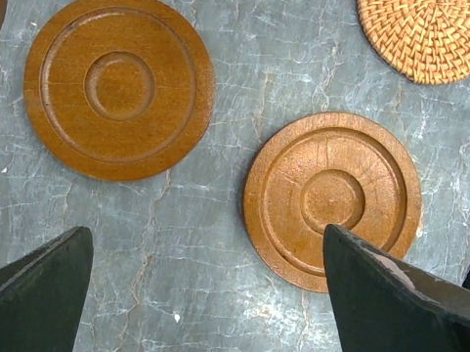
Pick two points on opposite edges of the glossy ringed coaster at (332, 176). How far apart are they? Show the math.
True size ≈ 10.8 cm
Edge pixels: (249, 235), (411, 160)
Apparent size = sqrt((411 - 249)^2 + (235 - 160)^2) = 179 px
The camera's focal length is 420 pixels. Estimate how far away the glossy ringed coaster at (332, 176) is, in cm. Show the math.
Distance = focal length * true size / apparent size = 420 * 10.8 / 179 = 25.3 cm
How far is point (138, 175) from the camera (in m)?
0.25
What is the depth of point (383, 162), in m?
0.26
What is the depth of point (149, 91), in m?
0.25
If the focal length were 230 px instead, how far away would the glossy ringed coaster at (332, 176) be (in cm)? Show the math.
Distance = focal length * true size / apparent size = 230 * 10.8 / 179 = 13.9 cm
